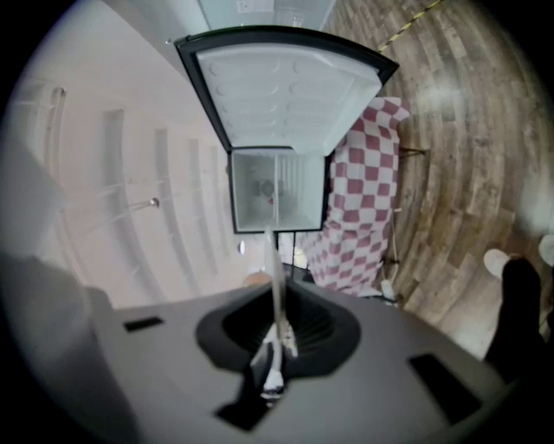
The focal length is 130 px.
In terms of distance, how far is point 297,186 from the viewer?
2.571 ft

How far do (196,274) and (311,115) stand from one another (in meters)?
4.781

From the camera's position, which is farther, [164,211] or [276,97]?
[164,211]

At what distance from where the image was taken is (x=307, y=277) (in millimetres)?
1134

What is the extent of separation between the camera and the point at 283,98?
0.872ft

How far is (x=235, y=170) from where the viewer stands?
549 mm

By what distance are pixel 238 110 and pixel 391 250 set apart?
136.1 cm

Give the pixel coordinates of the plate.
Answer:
(273, 264)

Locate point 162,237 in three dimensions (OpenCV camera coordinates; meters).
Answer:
(-2.842, 0.443, 2.512)

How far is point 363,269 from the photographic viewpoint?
674 millimetres

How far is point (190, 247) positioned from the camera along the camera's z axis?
352.1 centimetres

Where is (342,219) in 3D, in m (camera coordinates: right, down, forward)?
(0.277, 0.004, 0.543)

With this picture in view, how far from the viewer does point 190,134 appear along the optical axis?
273.8 cm

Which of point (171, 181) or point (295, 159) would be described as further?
point (171, 181)

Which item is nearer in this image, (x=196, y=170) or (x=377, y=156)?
(x=377, y=156)

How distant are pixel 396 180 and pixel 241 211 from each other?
0.812 m

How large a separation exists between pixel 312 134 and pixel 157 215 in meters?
3.542

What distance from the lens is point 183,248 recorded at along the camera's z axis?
11.060 ft
